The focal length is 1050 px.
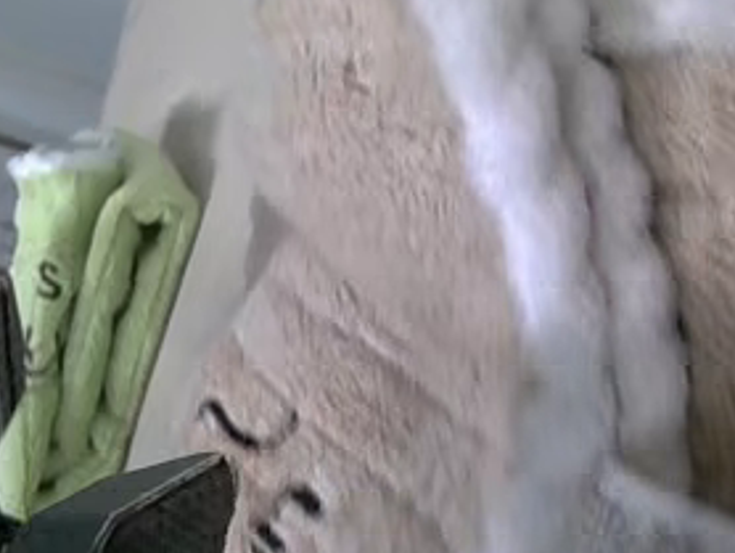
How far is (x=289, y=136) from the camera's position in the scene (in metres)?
0.130

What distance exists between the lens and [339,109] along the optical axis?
0.392ft

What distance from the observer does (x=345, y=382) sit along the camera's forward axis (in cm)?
12.4

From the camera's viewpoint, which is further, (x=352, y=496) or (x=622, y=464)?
(x=352, y=496)

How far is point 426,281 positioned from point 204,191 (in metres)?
0.255

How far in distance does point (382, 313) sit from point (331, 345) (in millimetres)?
12

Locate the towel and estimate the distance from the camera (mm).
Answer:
(709, 358), 85 mm

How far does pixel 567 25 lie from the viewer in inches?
3.78

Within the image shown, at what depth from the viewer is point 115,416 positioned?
0.398 m

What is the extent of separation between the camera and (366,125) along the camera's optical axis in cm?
11.6

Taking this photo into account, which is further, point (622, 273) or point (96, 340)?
point (96, 340)

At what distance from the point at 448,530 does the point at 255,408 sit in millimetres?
47

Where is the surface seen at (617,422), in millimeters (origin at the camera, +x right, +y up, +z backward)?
(21, -12, -85)

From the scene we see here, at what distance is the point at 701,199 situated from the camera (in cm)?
8.8

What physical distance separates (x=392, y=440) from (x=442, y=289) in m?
0.018

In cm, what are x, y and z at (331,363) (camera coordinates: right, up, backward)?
(-0.4, -1.1, -12.7)

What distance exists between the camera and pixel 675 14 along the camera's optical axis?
3.57 inches

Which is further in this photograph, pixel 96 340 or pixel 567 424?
pixel 96 340
